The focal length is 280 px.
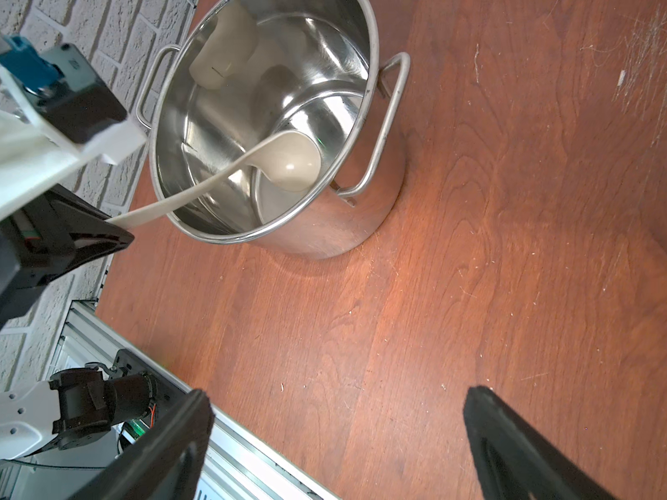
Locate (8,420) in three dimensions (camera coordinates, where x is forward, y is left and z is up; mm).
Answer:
(327, 363, -179)

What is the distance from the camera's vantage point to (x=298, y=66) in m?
0.381

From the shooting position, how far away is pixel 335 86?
394 mm

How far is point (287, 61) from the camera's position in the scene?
375 millimetres

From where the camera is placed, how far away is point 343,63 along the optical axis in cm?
36.1

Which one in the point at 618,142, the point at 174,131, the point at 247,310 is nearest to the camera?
the point at 618,142

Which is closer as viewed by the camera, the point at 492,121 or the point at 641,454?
the point at 641,454

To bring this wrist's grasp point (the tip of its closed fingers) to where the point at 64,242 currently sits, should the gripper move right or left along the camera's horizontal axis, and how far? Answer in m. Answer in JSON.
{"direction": "left", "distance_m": 0.166}

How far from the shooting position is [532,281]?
28.7 centimetres

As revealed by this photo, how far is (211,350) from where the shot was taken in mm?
444

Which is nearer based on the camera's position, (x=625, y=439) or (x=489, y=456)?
(x=489, y=456)

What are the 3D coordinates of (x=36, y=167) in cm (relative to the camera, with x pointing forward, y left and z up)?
(15.1, 15.6, 4.0)

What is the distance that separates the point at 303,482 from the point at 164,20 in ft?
2.915

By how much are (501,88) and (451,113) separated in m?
0.059

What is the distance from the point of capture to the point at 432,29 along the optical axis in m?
0.377

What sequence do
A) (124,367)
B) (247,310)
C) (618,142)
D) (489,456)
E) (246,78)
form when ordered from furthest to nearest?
(124,367), (247,310), (246,78), (618,142), (489,456)

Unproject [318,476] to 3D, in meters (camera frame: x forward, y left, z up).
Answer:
(0.346, 0.018, -0.257)

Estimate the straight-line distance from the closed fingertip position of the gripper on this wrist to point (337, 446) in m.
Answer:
0.300

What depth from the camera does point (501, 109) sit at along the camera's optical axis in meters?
0.325

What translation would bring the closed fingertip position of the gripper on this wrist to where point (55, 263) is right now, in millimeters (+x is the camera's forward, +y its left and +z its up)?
(76, 169, 42)

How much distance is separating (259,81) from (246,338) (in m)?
0.342

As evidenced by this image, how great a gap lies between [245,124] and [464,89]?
0.998 feet

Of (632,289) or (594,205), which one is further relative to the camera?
(594,205)

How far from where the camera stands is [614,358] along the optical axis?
25.2 centimetres

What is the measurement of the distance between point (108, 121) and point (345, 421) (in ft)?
1.144

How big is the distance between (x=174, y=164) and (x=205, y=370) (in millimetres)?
287

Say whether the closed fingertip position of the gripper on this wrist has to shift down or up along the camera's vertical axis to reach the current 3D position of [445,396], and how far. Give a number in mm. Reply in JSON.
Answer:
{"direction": "down", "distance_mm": 99}
